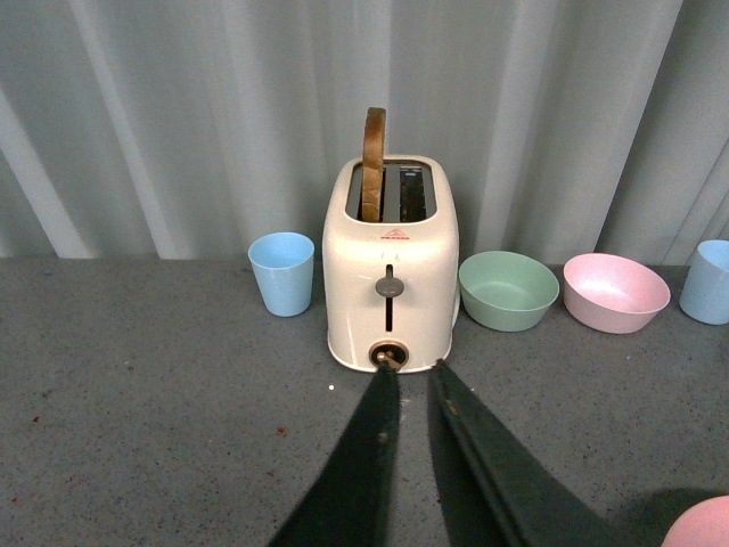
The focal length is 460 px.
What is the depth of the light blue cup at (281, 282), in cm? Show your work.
True span ≈ 10.5 cm
Opposite edges: (281, 233), (281, 316)
Apparent span = 316 - 233 = 83 px
Distance = focal length × true span / apparent span = 460 × 10.5 / 83 = 58.2 cm
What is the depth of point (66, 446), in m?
0.418
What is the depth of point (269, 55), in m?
0.498
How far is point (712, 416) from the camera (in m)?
0.441
